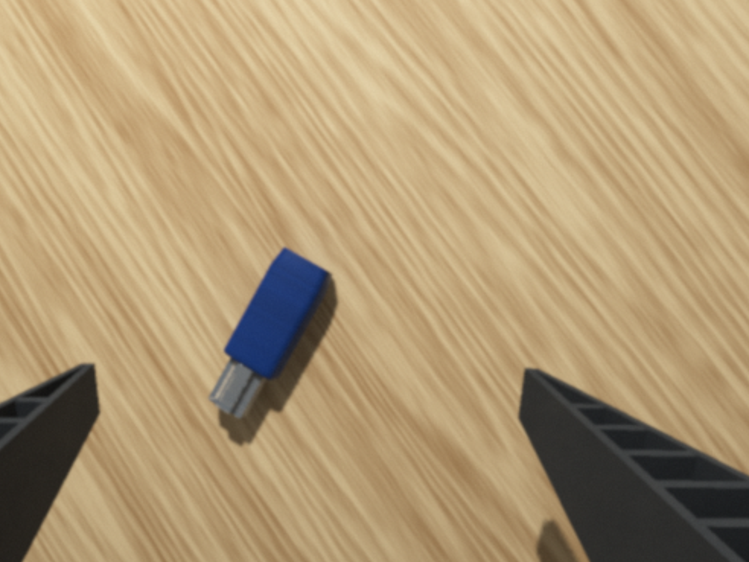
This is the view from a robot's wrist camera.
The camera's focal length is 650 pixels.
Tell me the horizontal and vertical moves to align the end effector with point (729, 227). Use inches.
right 4.5 inches, up 1.1 inches
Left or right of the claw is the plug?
left
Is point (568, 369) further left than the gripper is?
no
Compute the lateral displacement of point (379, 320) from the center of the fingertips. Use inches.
right 0.8 inches
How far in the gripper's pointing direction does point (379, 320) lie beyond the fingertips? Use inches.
2.0 inches
